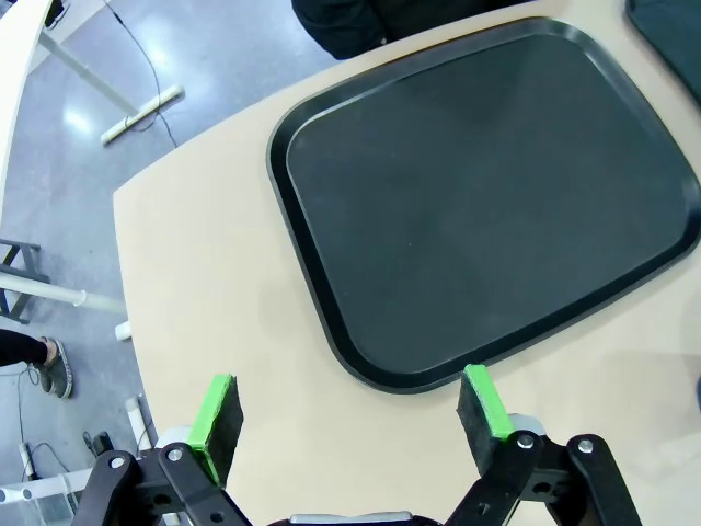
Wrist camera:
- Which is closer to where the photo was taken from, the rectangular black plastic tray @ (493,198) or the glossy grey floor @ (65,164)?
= rectangular black plastic tray
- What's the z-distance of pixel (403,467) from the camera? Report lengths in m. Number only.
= 0.264
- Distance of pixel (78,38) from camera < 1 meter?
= nope
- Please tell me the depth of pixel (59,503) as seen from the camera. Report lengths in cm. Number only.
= 129.2
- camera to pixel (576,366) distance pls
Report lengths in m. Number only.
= 0.252
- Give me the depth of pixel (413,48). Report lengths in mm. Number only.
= 339
